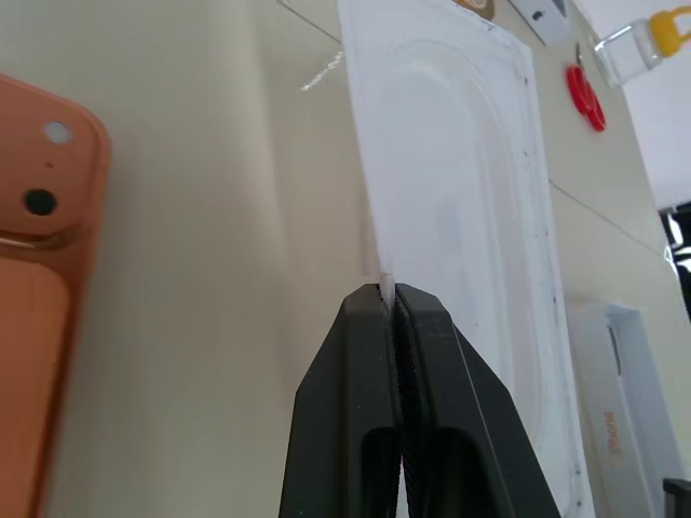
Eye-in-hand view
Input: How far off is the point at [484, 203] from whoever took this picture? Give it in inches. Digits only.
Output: 6.2
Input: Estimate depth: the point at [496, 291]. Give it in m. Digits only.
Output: 0.153
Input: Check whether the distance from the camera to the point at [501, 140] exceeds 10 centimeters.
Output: Yes
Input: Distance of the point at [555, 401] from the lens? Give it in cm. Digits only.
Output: 15.8
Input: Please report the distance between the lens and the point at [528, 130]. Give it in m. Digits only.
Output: 0.179
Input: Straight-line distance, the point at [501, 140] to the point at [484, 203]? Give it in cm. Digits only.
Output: 2.8
